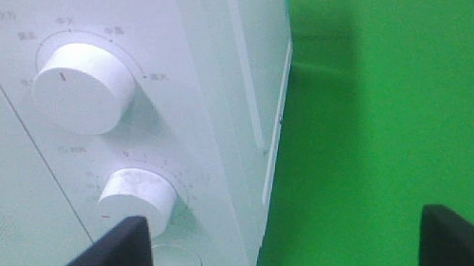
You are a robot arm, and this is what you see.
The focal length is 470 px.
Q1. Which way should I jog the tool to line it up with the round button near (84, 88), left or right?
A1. Left.

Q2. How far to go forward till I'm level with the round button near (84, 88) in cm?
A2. Around 8.4 cm.

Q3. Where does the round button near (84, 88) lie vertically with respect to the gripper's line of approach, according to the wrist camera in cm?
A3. 1.5 cm up.

